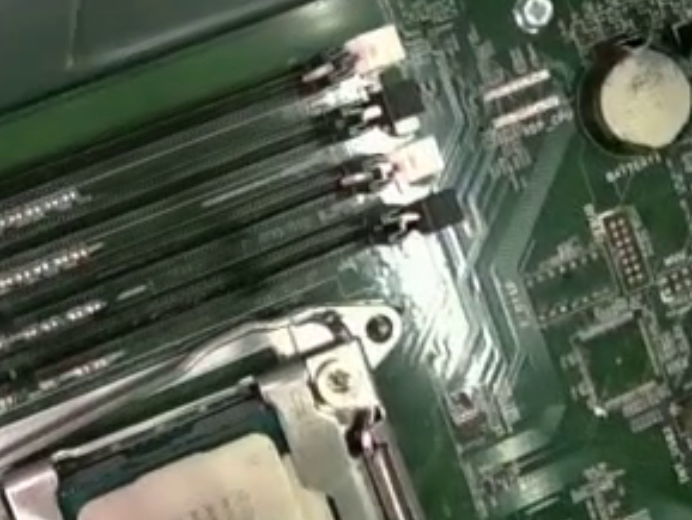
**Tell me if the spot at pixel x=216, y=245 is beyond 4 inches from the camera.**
yes

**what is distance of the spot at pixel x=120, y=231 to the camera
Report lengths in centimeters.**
17 centimeters, roughly.

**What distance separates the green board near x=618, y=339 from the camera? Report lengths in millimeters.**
It's about 203 millimeters away.

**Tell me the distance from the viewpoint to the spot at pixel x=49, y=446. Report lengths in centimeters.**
Close to 17 centimeters.

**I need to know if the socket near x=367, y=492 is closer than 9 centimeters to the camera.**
no

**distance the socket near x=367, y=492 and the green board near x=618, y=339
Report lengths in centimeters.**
About 6 centimeters, straight-line.

